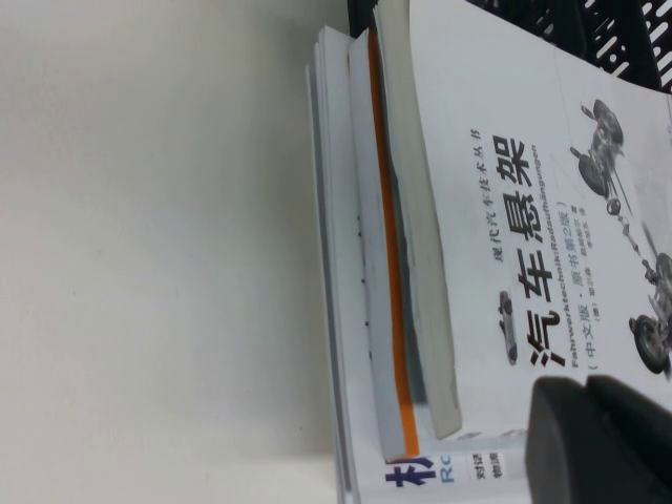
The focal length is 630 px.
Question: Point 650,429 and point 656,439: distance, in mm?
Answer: 2 mm

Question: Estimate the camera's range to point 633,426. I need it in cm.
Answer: 9.2 cm

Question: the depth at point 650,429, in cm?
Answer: 9.0 cm

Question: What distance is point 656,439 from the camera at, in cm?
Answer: 8.9 cm

